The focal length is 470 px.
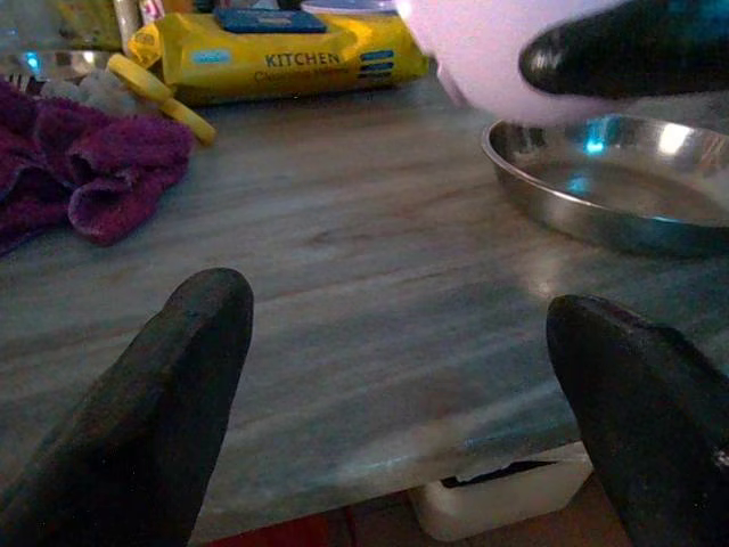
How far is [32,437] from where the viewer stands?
0.130 m

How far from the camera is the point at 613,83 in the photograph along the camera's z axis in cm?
11.8

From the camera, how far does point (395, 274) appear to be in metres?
0.192

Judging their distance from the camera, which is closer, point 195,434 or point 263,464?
point 195,434

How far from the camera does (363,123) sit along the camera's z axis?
345 mm

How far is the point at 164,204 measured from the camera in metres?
0.241

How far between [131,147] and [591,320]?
0.218 metres

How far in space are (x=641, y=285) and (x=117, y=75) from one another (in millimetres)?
291

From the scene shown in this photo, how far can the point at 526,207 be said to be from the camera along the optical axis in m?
0.226

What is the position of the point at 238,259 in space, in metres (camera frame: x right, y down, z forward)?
(-0.058, -0.006, 0.201)

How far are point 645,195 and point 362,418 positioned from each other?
20.4 cm

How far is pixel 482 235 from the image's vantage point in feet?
0.712

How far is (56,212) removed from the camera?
206 millimetres

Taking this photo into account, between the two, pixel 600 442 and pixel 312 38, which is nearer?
pixel 600 442

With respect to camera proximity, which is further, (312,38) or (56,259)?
(312,38)

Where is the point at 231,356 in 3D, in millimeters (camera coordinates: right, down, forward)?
(-27, 16, 87)

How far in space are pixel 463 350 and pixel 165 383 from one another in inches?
4.41

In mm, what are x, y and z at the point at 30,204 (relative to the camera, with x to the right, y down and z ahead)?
(-151, -31, 201)

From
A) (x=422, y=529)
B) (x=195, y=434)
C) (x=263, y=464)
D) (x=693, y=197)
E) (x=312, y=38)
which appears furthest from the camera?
(x=422, y=529)

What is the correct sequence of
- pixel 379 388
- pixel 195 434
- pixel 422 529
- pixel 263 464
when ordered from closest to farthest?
1. pixel 195 434
2. pixel 263 464
3. pixel 379 388
4. pixel 422 529

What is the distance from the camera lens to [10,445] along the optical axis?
0.419 feet

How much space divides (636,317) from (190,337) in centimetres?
7.5

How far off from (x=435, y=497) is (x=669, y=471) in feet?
2.387
